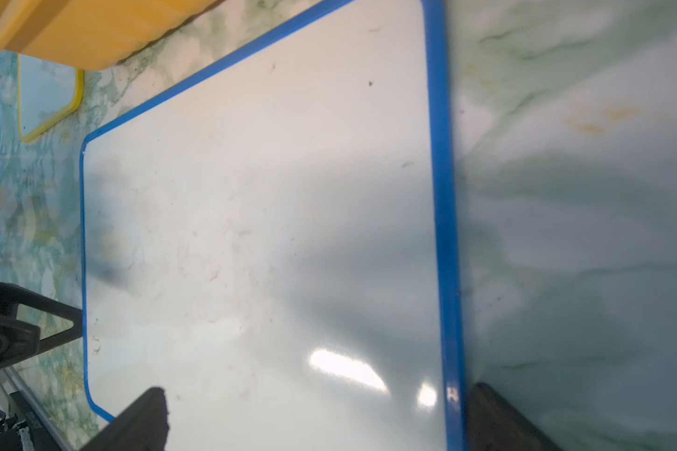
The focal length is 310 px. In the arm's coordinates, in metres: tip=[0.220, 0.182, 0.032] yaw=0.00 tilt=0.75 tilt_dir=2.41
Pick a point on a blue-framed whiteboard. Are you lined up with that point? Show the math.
Blue-framed whiteboard: pixel (271, 268)
Spot straight below the gripper: (351, 371)
Error right in the picture ≈ -0.040 m
Error up in the picture ≈ 0.035 m
Picture right, in the arm's axes = (cos(yaw), sin(yaw)) = (cos(0.00), sin(0.00)) = (1.000, 0.000)
Picture up, in the arm's axes = (-sin(yaw), cos(yaw)) = (0.000, 1.000)
Move = error right · picture right + error up · picture up = -0.040 · (1.000, 0.000) + 0.035 · (0.000, 1.000) = (-0.040, 0.035) m
Target = tip + move = (0.220, 0.182) + (-0.040, 0.035) = (0.180, 0.217) m
Distance to move = √((-0.040)² + 0.035²) = 0.053 m
Lined up (within 0.02 m)? 0.053 ≥ 0.02, so no
